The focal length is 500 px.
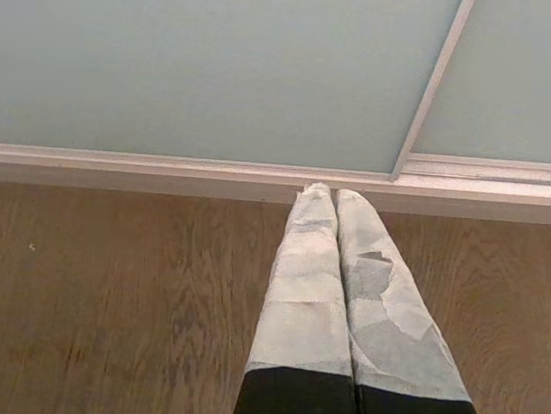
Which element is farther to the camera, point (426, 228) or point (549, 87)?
point (426, 228)

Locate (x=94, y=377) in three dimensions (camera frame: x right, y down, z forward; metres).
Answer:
(-0.247, 0.232, 0.671)

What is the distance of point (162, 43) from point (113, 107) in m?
0.15

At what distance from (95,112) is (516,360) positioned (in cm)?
70.1

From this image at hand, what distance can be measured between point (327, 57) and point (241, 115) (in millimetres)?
152

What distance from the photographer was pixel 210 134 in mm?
712

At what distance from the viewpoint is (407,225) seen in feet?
2.64

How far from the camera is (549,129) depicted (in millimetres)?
641

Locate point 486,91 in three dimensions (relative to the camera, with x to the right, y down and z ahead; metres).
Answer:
(0.248, -0.136, 0.583)

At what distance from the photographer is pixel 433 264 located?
778 millimetres

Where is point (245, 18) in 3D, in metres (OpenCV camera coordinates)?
(-0.030, -0.193, 0.518)

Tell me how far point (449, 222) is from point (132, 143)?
51.7 cm

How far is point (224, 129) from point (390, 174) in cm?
25.8

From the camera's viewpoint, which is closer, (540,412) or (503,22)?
(503,22)

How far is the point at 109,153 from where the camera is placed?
2.516ft

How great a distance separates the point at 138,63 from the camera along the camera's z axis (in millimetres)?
593

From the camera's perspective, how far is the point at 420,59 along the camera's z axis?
0.55 meters

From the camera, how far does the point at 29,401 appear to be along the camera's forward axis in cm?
65.6

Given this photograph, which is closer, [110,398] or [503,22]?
[503,22]

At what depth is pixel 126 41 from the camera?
56.3 centimetres

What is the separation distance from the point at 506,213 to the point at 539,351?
22.5 cm
